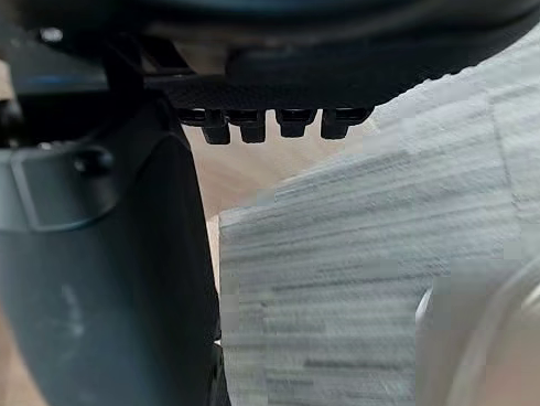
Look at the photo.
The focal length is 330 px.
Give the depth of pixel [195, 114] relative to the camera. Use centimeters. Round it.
About 10 cm.
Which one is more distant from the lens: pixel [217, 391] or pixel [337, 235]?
Pixel [337, 235].
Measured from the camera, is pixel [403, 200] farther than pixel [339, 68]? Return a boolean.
True
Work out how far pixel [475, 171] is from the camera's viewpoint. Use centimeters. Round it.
About 56 cm.
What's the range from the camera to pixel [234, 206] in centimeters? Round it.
About 84 cm.
